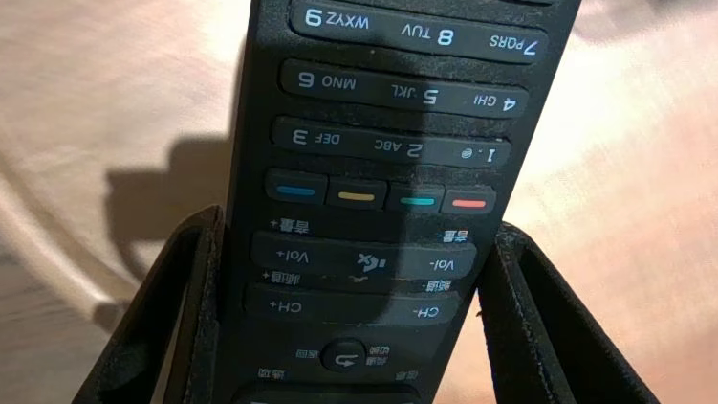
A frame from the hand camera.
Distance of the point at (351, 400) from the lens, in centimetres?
11.4cm.
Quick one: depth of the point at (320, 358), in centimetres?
11.0cm.
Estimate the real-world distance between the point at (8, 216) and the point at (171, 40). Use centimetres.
8.7cm.
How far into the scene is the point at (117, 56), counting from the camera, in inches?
8.8in.
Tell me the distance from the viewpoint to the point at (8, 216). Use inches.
8.4in.
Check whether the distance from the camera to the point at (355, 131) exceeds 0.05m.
Yes.
